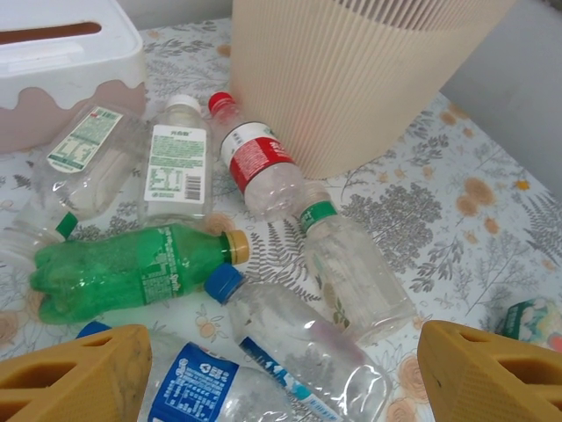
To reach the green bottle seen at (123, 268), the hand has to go left.
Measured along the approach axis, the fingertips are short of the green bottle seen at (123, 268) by 14 centimeters.
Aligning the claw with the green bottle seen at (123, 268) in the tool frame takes 12 centimeters left and 7 centimeters down.
